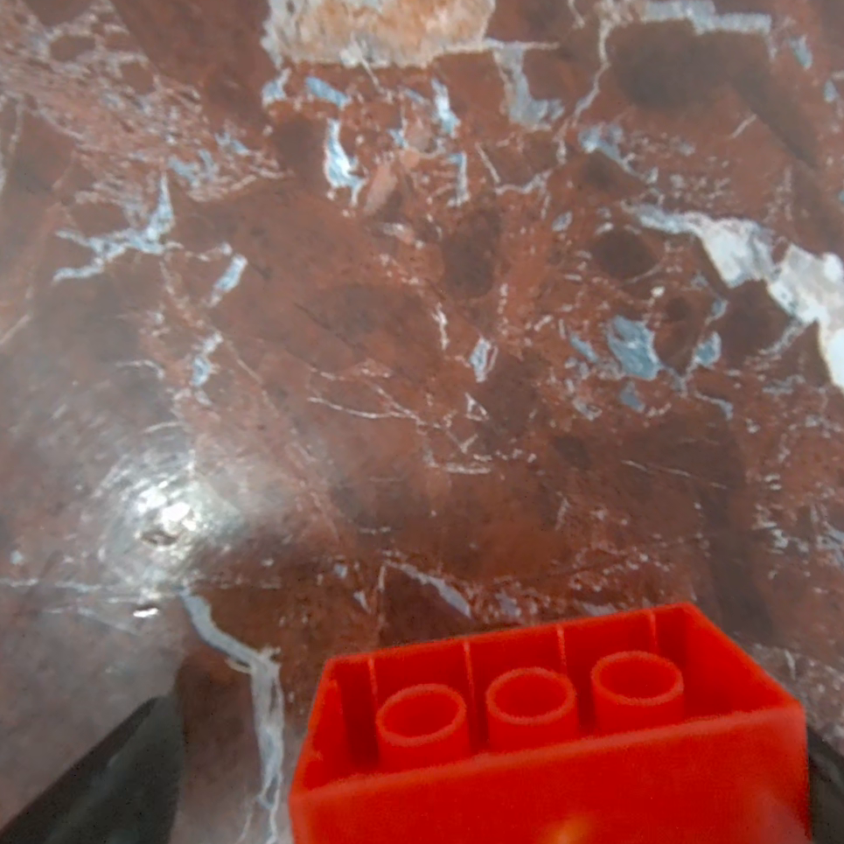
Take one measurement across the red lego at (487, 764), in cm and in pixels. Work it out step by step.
Actual size ≈ 6.0 cm
Edges: (297, 766), (806, 763)
Size in pixels = sqrt((806 - 297)^2 + (766 - 763)^2) = 509 px
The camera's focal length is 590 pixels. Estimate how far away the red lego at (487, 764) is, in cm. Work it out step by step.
Depth = focal length * actual size / size in pixels = 590 * 6.0 / 509 = 7.0 cm
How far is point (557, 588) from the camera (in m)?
0.102
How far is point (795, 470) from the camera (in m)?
0.104
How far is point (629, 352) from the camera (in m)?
0.100
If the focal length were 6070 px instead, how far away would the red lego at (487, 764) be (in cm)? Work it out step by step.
Depth = focal length * actual size / size in pixels = 6070 * 6.0 / 509 = 71.6 cm
